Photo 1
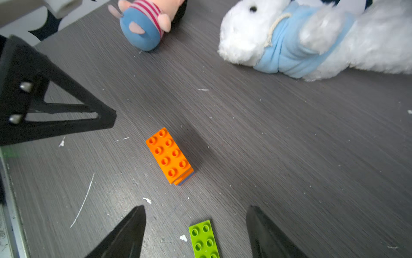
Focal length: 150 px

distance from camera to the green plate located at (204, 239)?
around 195mm
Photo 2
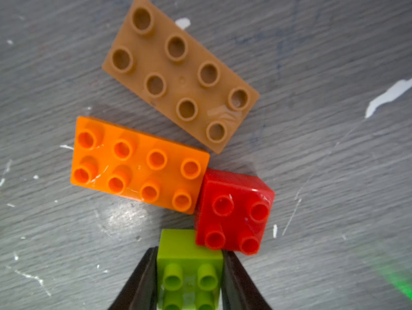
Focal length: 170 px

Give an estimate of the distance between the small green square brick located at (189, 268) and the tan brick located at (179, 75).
around 80mm
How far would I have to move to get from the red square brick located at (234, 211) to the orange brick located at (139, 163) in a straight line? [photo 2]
around 47mm
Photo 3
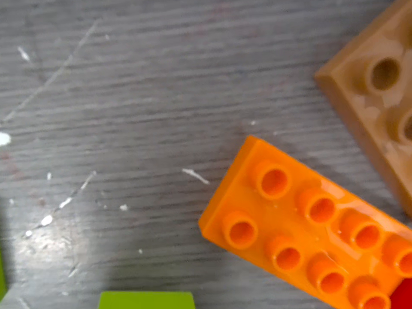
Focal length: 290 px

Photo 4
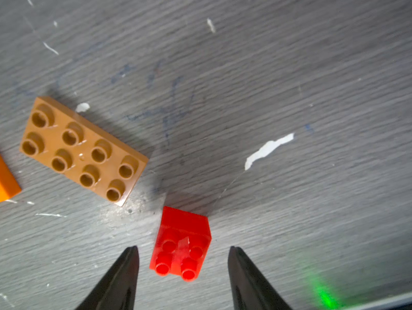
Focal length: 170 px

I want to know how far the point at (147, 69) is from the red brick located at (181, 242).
around 90mm
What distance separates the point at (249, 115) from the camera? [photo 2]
around 87mm
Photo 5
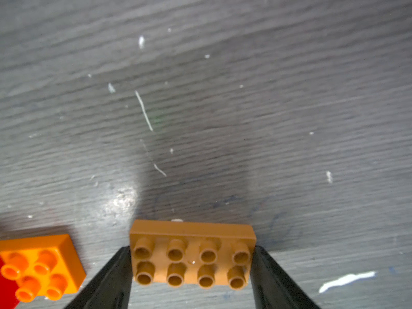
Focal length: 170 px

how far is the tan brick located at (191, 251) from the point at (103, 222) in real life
around 49mm
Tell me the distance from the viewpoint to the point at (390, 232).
around 96mm
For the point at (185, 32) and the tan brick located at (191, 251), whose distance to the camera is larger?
the tan brick located at (191, 251)
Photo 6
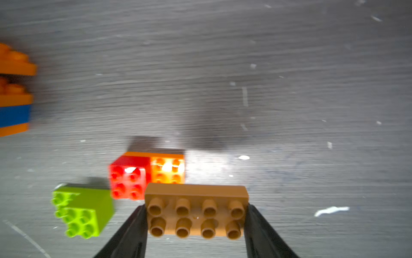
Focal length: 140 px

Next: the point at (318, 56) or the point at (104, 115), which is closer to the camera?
the point at (318, 56)
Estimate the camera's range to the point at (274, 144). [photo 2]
around 91mm
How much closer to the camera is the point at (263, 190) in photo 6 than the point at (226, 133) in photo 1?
106mm
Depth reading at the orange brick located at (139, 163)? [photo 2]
around 78mm
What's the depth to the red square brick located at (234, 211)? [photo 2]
around 77mm
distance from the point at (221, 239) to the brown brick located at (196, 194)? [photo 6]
around 123mm
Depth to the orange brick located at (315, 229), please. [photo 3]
around 88mm
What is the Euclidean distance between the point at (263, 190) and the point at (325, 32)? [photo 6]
around 138mm
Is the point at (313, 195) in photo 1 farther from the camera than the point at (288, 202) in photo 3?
yes
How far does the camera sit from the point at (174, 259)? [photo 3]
around 94mm
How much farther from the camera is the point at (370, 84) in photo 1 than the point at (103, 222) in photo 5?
185mm
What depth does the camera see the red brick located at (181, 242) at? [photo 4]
around 99mm
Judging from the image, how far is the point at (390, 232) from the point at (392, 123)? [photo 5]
around 57mm
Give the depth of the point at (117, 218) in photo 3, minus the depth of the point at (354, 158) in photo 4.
-26mm
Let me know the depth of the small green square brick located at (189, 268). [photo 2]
around 79mm
